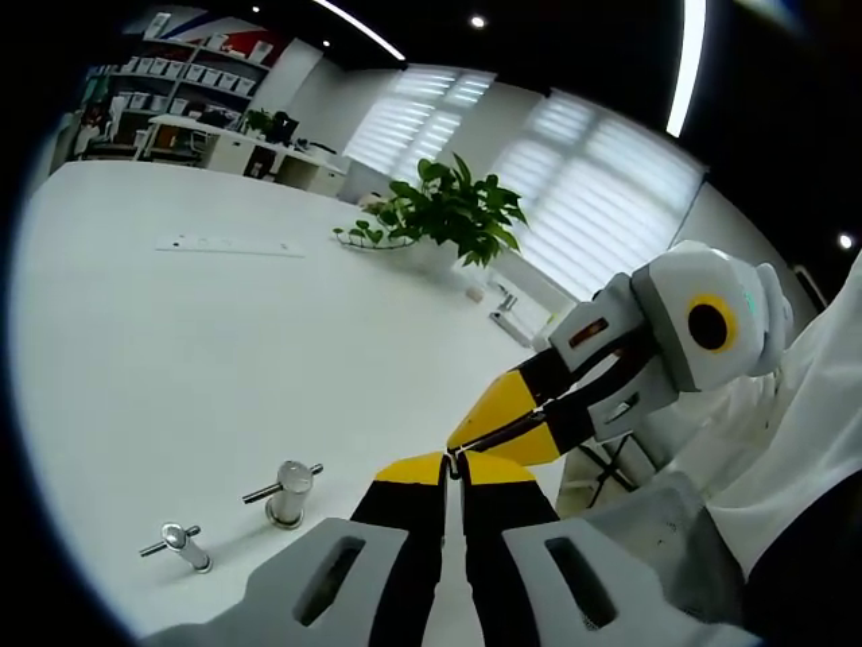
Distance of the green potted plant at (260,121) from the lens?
Along the camera's viewing axis, the green potted plant at (260,121) is 1.886 m out.
